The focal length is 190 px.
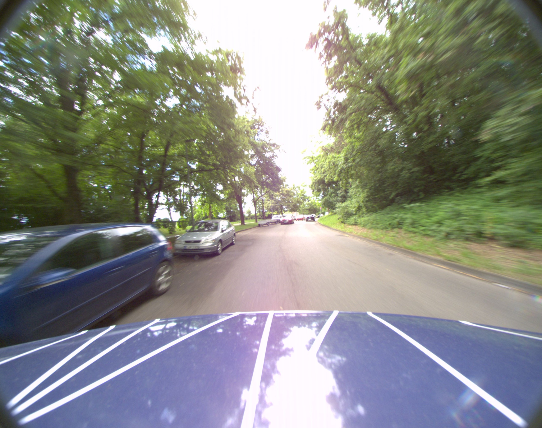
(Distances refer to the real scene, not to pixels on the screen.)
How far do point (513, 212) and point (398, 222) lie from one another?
3864mm

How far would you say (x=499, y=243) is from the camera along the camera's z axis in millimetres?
4990

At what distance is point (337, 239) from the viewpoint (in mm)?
11170

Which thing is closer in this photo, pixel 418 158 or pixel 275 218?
pixel 418 158

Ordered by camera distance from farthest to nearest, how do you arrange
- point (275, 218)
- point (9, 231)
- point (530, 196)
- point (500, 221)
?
point (275, 218), point (9, 231), point (530, 196), point (500, 221)

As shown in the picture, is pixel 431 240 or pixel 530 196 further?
pixel 431 240

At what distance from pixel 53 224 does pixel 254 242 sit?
1413 centimetres

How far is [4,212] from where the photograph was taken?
37.7 ft

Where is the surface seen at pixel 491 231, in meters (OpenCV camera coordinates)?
(5.69, 0.39, 4.93)

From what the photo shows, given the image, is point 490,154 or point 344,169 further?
point 344,169

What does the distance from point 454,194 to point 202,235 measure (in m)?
11.9

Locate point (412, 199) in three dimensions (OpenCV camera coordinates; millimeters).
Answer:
(8235, -982, 11198)

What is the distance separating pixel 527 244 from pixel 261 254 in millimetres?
7548

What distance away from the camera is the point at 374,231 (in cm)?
1052

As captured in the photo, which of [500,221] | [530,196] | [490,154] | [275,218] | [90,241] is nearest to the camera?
[90,241]

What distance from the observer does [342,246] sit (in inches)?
359

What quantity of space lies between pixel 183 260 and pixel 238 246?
3597mm

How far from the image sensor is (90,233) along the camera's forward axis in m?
3.18

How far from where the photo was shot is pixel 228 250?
9.26 metres

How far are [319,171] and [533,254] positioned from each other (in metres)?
31.2

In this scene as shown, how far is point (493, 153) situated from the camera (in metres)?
6.98

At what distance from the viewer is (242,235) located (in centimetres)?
1580

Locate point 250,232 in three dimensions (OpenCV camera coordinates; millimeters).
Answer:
(-2079, 1584, 18491)
